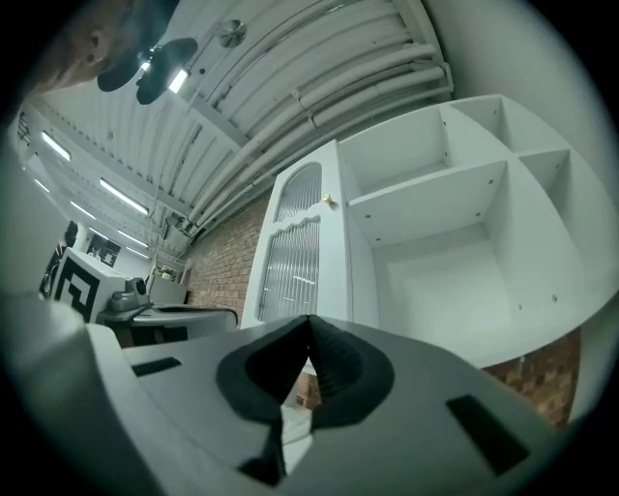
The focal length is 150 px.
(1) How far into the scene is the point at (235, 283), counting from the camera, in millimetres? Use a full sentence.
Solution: The point at (235, 283) appears at a camera distance of 1019 millimetres.
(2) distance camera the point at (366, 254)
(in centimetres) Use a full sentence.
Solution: The depth of the point at (366, 254) is 36.8 centimetres.
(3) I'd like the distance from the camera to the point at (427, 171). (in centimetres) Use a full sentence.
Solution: The depth of the point at (427, 171) is 43.9 centimetres.
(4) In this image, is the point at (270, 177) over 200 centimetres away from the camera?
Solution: No.
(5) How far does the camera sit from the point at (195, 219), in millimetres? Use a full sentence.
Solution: Measured from the camera, the point at (195, 219) is 1924 millimetres away.
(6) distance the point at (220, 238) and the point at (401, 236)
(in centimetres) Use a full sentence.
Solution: The straight-line distance between the point at (220, 238) and the point at (401, 236) is 189.4 centimetres.
